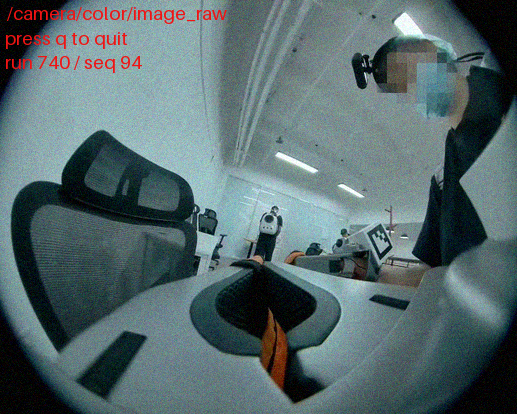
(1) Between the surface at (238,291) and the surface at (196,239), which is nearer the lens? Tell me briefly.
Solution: The surface at (238,291).
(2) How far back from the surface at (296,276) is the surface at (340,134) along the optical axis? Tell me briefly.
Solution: Estimated 248.2 centimeters.
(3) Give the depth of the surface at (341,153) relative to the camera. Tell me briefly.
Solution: Approximately 323.0 centimeters.
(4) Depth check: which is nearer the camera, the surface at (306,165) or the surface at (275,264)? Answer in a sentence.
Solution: That's the surface at (275,264).
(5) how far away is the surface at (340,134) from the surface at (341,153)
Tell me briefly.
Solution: About 84.7 centimeters.
